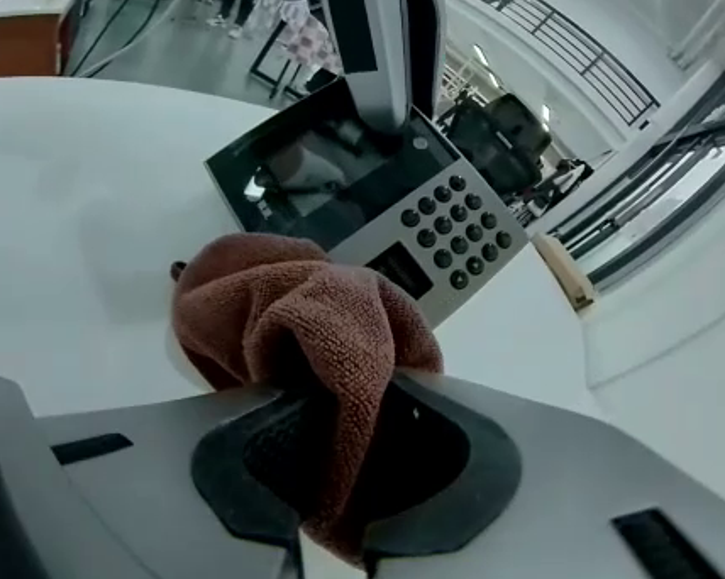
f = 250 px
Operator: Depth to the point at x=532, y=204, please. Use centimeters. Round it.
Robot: 296 centimetres
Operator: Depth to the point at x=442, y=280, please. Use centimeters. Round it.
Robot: 13 centimetres
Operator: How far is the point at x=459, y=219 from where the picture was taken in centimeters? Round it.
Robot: 13 centimetres
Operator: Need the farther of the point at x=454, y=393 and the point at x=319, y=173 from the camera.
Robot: the point at x=319, y=173
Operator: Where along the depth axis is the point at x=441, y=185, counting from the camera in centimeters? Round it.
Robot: 13 centimetres
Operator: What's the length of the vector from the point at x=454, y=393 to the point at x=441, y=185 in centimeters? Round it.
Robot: 10 centimetres
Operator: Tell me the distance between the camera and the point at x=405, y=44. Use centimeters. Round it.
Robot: 9 centimetres
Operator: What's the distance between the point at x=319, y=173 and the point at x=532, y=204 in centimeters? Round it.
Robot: 381 centimetres
